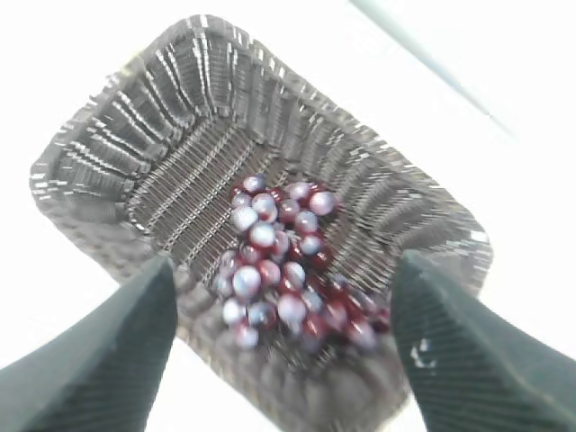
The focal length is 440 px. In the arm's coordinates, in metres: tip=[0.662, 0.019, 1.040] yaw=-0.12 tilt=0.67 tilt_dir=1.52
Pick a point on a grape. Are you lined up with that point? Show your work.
Grape: pixel (284, 260)
Going straight down, the gripper lands at: (297, 302)
Gap right in the picture ≈ -0.010 m
Gap up in the picture ≈ 0.035 m
Picture right, in the arm's axes = (cos(yaw), sin(yaw)) = (cos(-0.12), sin(-0.12)) = (0.993, -0.120)
Picture up, in the arm's axes = (-sin(yaw), cos(yaw)) = (0.120, 0.993)
Move = gap right * picture right + gap up * picture up = -0.010 * (0.993, -0.120) + 0.035 * (0.120, 0.993) = (-0.006, 0.036) m
New position = tip + move = (0.662, 0.019) + (-0.006, 0.036) = (0.656, 0.055) m
Distance to move = sqrt((-0.006)^2 + 0.036^2) = 0.036 m
Lined up (within 0.02 m)? 0.036 >= 0.02, so no
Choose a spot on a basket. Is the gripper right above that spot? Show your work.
Basket: pixel (108, 144)
Going straight down, the gripper lands at: (297, 302)
Gap right in the picture ≈ -0.152 m
Gap up in the picture ≈ 0.129 m
Picture right, in the arm's axes = (cos(yaw), sin(yaw)) = (cos(-0.12), sin(-0.12)) = (0.993, -0.120)
Picture up, in the arm's axes = (-sin(yaw), cos(yaw)) = (0.120, 0.993)
Move = gap right * picture right + gap up * picture up = -0.152 * (0.993, -0.120) + 0.129 * (0.120, 0.993) = (-0.135, 0.146) m
New position = tip + move = (0.662, 0.019) + (-0.135, 0.146) = (0.527, 0.165) m
Distance to move = sqrt((-0.135)^2 + 0.146^2) = 0.199 m
Lined up (within 0.02 m)? 0.199 >= 0.02, so no
